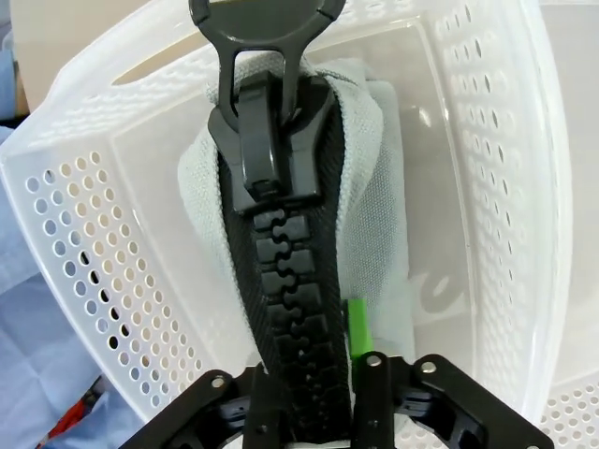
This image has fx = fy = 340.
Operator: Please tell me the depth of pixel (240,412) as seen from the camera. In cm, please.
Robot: About 9.6 cm from the camera.
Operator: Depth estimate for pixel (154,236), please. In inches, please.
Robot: It's 7.7 in away.
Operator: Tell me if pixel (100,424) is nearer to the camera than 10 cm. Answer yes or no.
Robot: no
